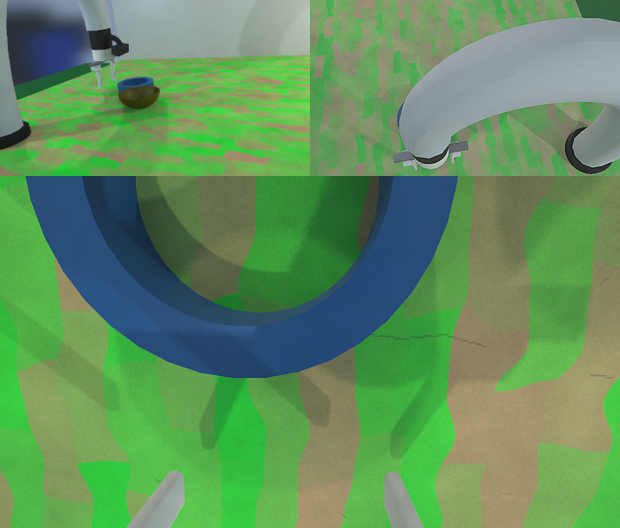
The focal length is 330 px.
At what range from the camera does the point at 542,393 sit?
0.11 m

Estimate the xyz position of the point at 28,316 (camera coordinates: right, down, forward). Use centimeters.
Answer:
(-10.0, -1.3, 11.5)

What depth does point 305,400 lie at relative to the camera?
118 mm

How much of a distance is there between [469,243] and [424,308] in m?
0.02

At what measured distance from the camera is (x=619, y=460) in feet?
0.39

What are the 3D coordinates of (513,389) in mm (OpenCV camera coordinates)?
(69, 13, 113)

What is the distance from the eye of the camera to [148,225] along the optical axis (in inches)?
4.13

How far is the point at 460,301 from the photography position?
4.18 inches

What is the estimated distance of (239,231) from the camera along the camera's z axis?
104 millimetres

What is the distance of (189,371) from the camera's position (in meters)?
0.12

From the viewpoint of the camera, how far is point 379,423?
119 mm

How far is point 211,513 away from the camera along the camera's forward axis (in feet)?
0.44

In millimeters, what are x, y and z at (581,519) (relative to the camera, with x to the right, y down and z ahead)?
(101, 62, 125)
